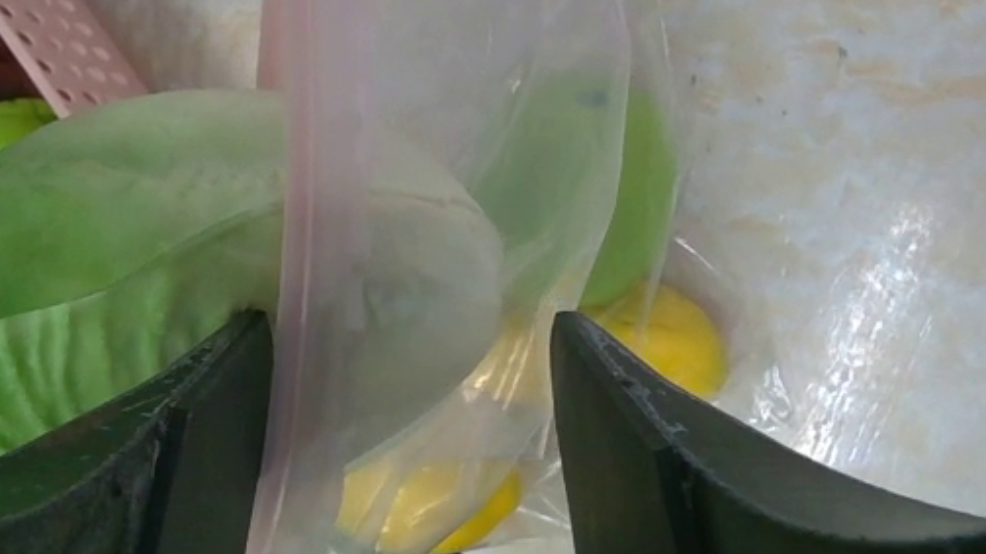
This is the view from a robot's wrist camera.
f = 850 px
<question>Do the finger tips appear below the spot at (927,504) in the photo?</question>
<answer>no</answer>
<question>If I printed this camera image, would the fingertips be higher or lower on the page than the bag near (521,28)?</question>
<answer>lower</answer>
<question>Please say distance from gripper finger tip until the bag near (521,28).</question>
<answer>8.6 inches</answer>
